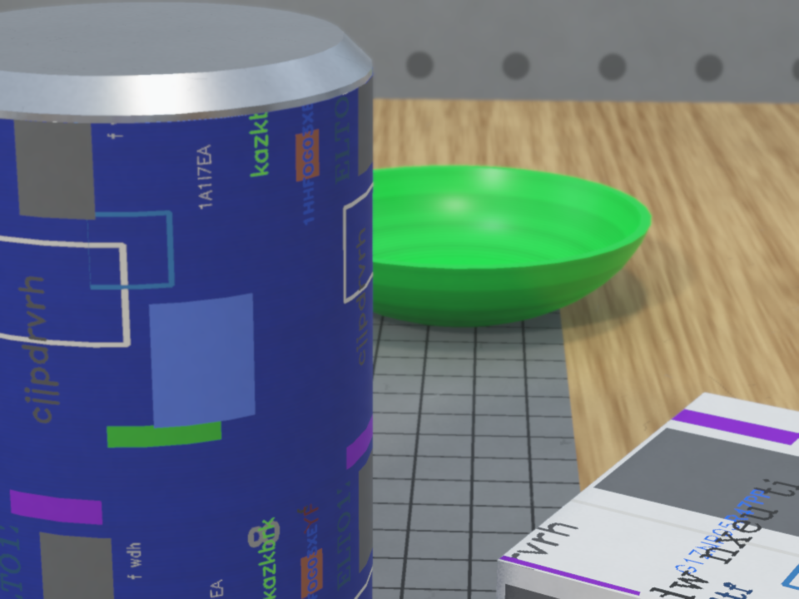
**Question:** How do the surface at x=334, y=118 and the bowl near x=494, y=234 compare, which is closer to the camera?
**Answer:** the surface at x=334, y=118

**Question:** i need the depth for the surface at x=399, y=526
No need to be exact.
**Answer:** 38 centimeters

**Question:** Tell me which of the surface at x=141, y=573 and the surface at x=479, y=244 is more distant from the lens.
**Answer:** the surface at x=479, y=244

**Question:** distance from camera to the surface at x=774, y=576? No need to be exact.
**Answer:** 30 centimeters

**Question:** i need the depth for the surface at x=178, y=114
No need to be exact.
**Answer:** 22 centimeters

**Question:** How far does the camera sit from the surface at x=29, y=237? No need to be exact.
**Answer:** 23 centimeters

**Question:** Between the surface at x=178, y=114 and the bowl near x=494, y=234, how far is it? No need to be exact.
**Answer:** 34 centimeters

